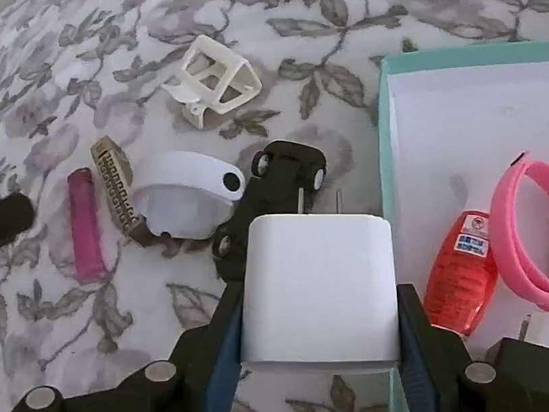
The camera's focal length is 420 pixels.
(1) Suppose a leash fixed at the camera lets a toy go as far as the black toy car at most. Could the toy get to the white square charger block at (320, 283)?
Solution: Yes.
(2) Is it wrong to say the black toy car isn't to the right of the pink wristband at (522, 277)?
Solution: No.
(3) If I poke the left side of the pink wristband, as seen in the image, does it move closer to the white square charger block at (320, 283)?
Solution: No.
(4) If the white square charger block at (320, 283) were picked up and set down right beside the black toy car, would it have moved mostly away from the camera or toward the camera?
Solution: Away from the camera.
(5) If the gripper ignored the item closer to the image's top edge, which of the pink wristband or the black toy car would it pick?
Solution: The pink wristband.
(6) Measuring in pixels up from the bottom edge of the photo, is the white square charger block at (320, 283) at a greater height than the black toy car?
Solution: No.
